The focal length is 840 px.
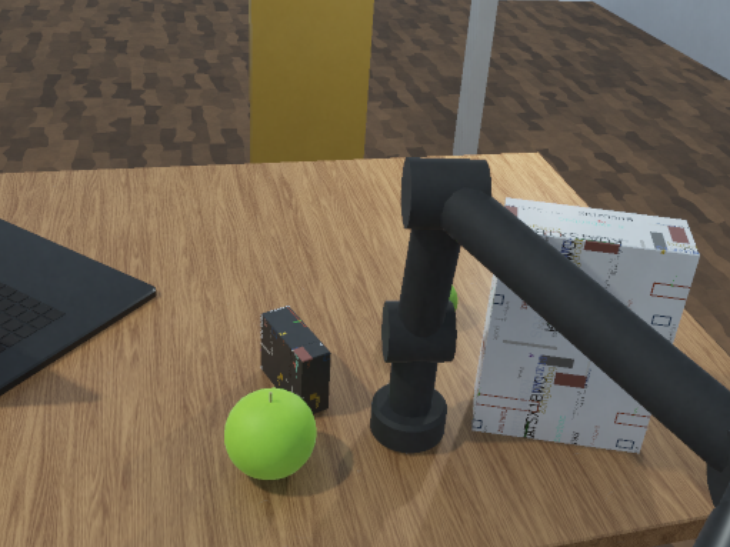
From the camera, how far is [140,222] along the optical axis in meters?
1.149

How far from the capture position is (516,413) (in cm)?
82.1

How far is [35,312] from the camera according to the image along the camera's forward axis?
947 mm

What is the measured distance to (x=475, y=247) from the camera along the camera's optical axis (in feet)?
1.996

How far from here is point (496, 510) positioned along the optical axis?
2.484 feet

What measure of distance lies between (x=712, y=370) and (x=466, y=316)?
0.948ft

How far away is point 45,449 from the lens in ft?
2.603

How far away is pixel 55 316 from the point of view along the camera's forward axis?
0.941 m

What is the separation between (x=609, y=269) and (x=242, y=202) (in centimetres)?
63.6

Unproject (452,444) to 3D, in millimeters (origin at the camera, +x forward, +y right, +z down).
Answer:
(824, 86, 168)

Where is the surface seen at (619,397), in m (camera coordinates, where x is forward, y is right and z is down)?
(0.793, 0.243, 0.119)

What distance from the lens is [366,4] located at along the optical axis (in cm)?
196.2

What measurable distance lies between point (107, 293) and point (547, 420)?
1.697 feet

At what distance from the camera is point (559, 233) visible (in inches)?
28.21

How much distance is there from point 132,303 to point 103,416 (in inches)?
6.83

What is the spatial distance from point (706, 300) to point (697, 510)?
73.67 inches

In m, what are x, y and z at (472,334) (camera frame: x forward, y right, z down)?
(0.976, 0.125, 0.072)
